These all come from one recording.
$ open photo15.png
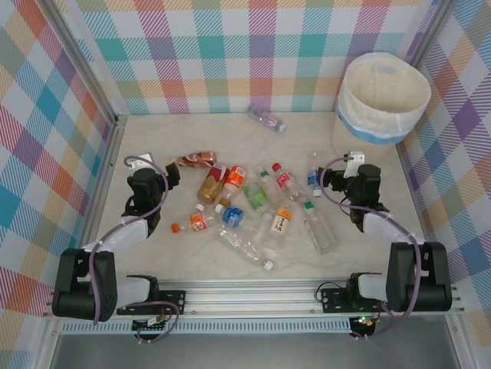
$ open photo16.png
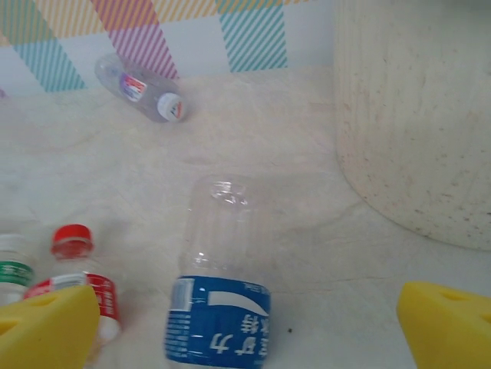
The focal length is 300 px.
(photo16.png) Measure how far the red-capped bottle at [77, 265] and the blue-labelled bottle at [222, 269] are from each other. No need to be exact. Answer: 0.15 m
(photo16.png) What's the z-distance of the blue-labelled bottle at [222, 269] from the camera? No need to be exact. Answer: 0.19 m
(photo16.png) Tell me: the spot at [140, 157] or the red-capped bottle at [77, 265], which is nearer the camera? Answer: the red-capped bottle at [77, 265]
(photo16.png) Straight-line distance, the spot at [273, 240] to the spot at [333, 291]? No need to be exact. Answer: 0.06 m
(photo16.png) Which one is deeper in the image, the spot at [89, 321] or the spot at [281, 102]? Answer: the spot at [281, 102]
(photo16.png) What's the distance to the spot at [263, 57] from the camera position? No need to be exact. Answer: 0.44 m
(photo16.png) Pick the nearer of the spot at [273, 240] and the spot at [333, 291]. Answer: the spot at [333, 291]
